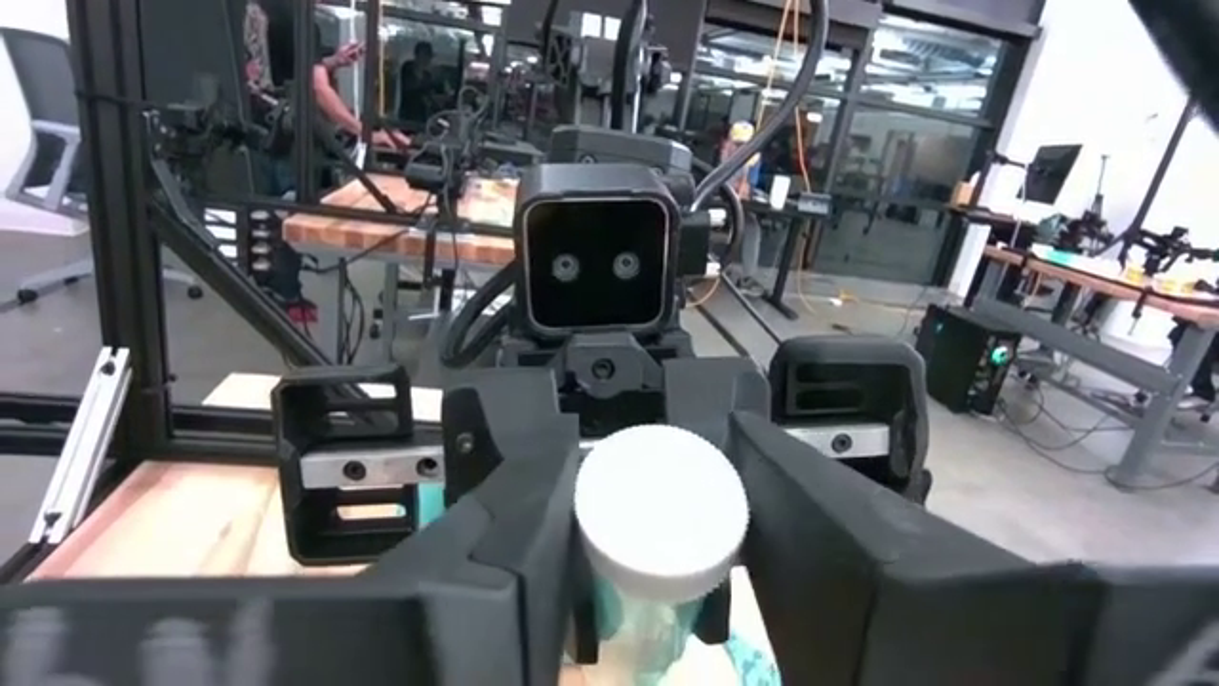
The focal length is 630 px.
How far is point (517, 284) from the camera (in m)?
0.192
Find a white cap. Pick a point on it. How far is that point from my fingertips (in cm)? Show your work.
Where the fingertips would meet: at (666, 445), depth ≈ 10.9 cm
White cap: at (661, 505), depth ≈ 8.9 cm
Ahead = object depth − fingertip depth = 8.9 − 10.9 = -2.0 cm
Right of the fingertips ≈ -0.3 cm
Down from the fingertips ≈ 0.5 cm
Total distance = √(ahead² + right² + down²) = √((-2.0)² + (-0.3)² + 0.5²) = 2.1 cm
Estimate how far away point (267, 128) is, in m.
1.916
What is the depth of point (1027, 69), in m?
4.971
